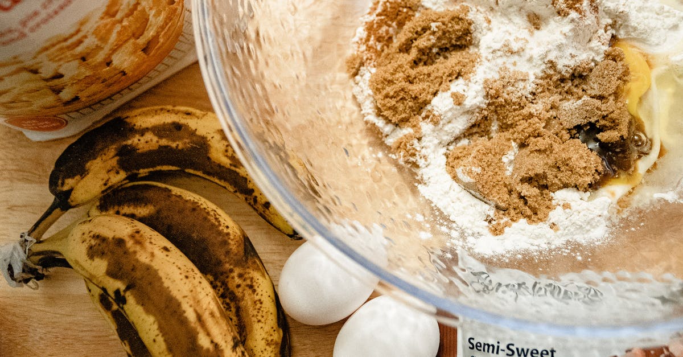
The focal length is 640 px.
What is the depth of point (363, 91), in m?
0.347
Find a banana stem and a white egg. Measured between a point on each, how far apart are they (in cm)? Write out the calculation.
Banana stem: pixel (50, 247), depth ≈ 33.1 cm
White egg: pixel (321, 286), depth ≈ 33.4 cm
Gap in the image plane ≈ 14.2 cm
Depth gap = 33.4 − 33.1 = 0.3 cm
Total distance = √(gap in the image plane² + depth gap²) = √(14.2² + 0.3²) = 14.2 cm
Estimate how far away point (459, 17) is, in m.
0.339
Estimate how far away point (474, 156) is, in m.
0.333
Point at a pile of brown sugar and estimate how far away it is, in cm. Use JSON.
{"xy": [546, 139], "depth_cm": 33.5}
